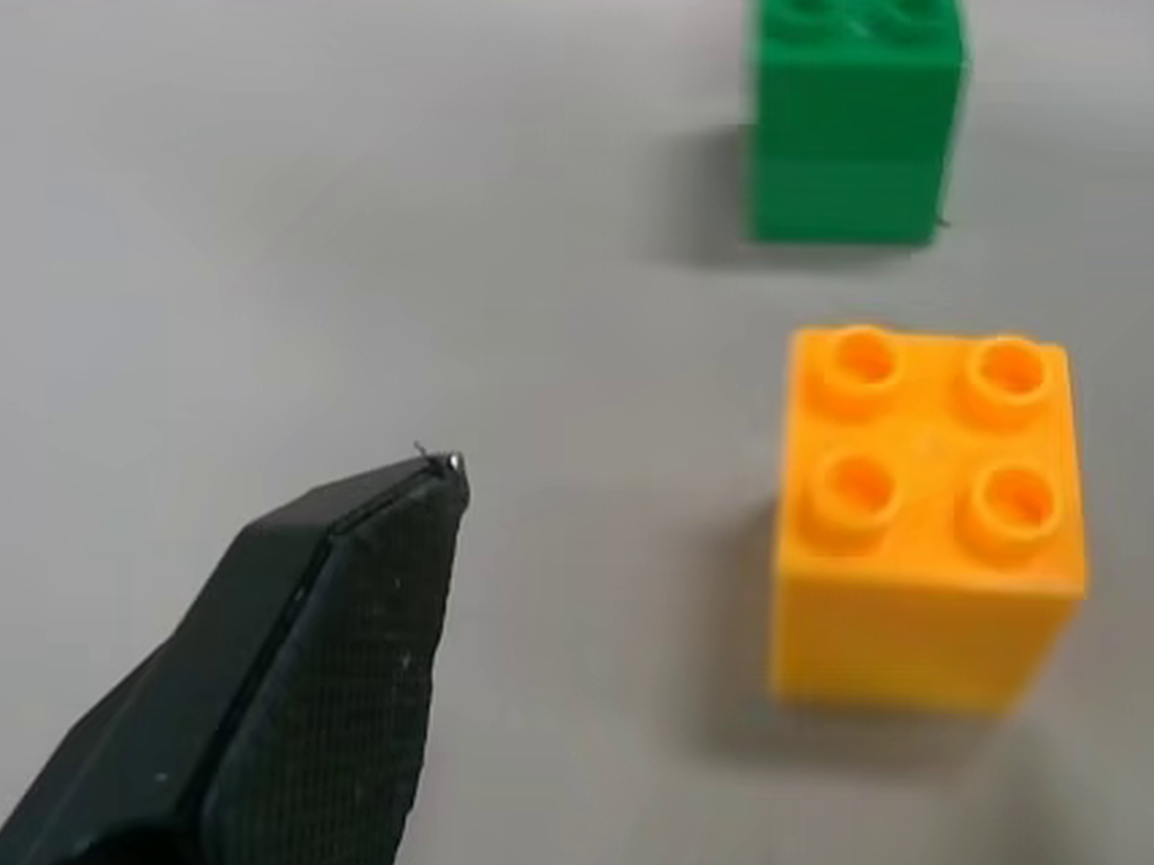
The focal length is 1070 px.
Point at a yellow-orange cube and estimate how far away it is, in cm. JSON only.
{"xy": [933, 533], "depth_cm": 10.7}
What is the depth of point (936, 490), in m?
0.109
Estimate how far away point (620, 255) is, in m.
0.173
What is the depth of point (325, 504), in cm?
8.0
